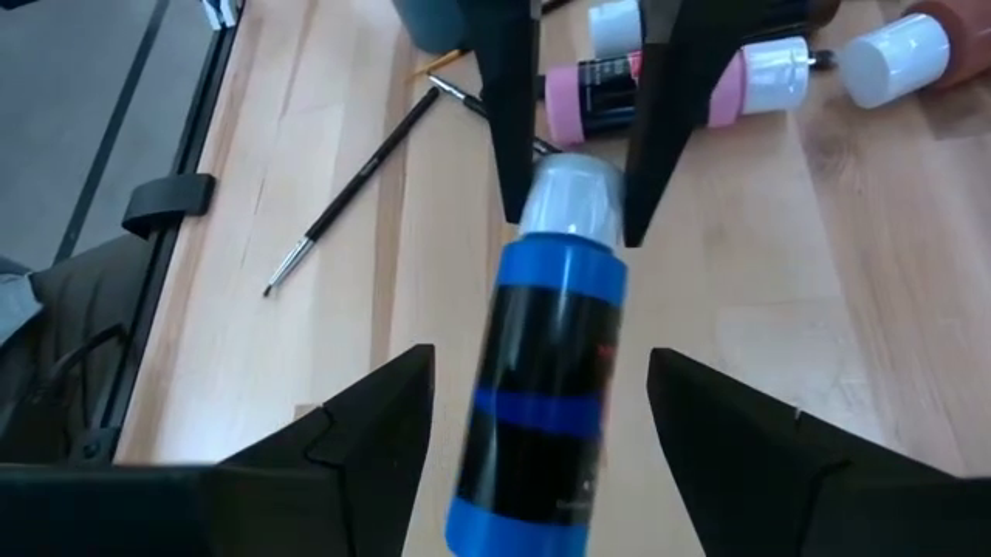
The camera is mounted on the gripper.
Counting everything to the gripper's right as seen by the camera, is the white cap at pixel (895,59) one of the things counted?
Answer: Yes
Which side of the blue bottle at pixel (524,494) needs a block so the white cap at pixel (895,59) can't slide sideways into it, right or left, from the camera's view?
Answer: Right
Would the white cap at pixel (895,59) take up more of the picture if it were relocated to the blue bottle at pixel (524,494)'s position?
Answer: Yes
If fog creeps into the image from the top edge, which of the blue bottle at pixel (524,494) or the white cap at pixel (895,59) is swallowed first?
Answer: The white cap
